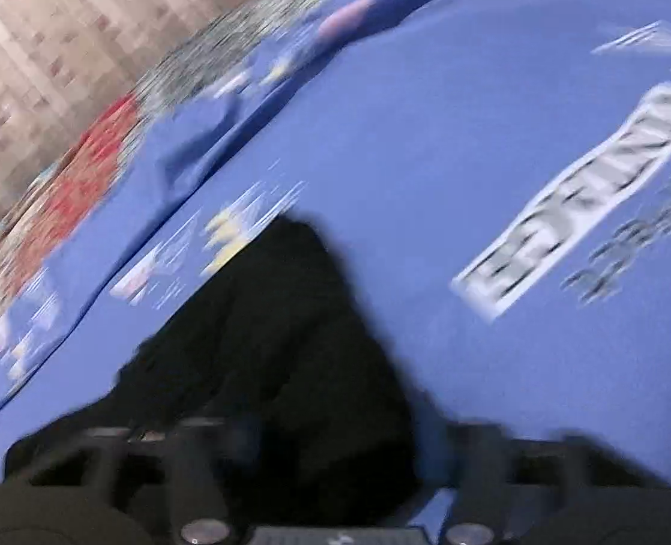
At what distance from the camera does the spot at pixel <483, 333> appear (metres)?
0.165 metres.
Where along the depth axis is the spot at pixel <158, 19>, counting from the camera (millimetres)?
1084 millimetres.
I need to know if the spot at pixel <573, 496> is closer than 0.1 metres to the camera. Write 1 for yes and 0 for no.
1
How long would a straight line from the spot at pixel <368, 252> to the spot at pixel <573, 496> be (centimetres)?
18.9 centimetres.
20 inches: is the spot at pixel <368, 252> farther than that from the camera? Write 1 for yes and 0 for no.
0
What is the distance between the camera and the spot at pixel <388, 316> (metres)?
0.200 metres.
